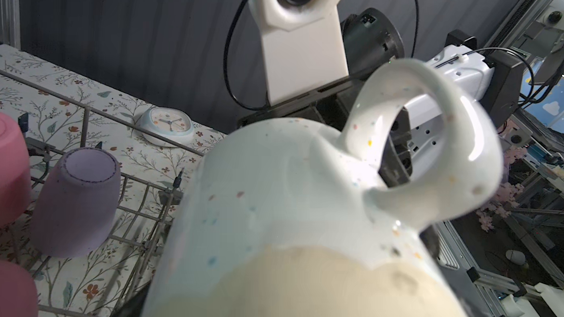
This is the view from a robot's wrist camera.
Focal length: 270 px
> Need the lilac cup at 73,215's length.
119 millimetres
